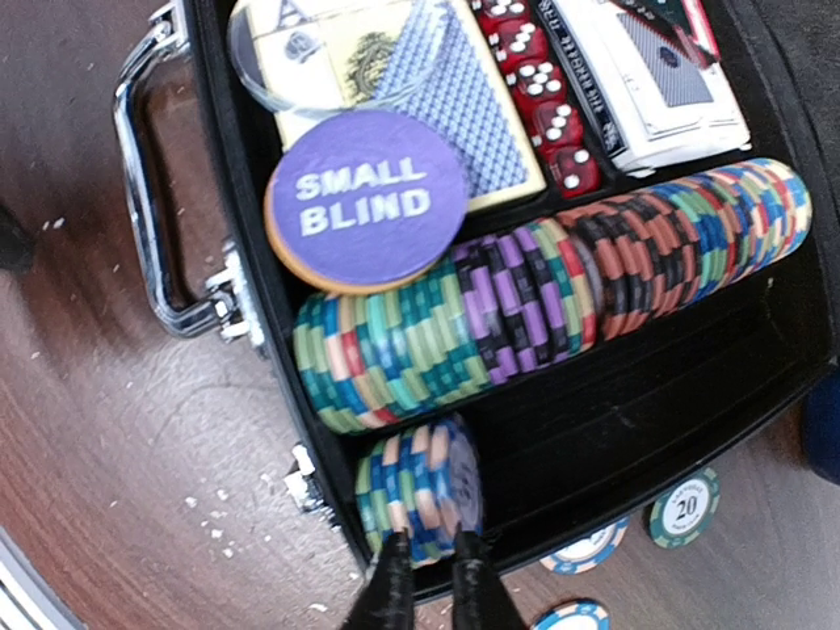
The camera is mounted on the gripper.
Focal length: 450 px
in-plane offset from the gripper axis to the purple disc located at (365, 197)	Left 16mm; up 71mm.
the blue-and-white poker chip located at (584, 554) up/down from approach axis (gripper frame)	Down 62mm.
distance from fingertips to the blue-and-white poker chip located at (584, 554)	94mm.
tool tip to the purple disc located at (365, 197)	83mm.
